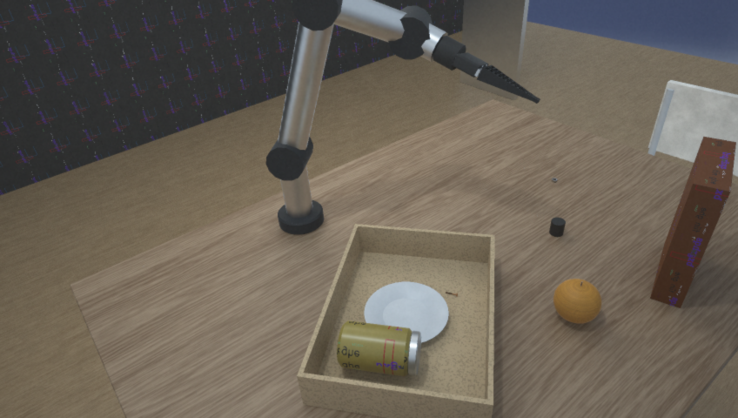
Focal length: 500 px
I'd like the distance from the camera to the jar seen at (379, 348).
A) 81 cm B) 44 cm C) 151 cm
A)
What's the z-distance of the cylinder seen at (557, 226) from the camera?
A) 182 cm B) 42 cm C) 69 cm D) 112 cm
D)
Is the surface at (533, 317) in excess of 200 cm from the lens?
A) No B) Yes
A)
i need the depth for the box seen at (694, 220)
A) 55 cm B) 84 cm
B)
Can you measure the cylinder seen at (557, 226) to the box seen at (694, 220)?
A) 15 cm B) 30 cm C) 61 cm
B)
What distance is the plate seen at (408, 308) from the camera at?
A) 97 cm B) 58 cm
A)
What's the length of the vector from the jar seen at (379, 348) to the plate seen at (408, 308)?
A) 17 cm B) 8 cm
A)
From the camera's point of view, which is nearer: the surface at (598, 340) or the surface at (453, 207)?
A) the surface at (598, 340) B) the surface at (453, 207)
A)
